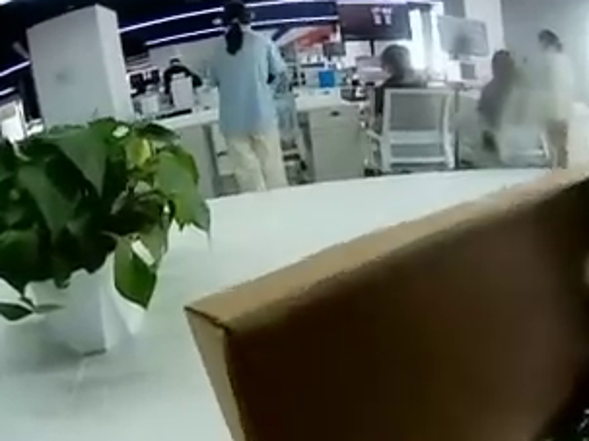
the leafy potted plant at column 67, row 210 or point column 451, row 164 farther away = point column 451, row 164
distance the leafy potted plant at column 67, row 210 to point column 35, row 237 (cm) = 5.4
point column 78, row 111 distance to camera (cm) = 460.1
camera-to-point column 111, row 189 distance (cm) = 41.2
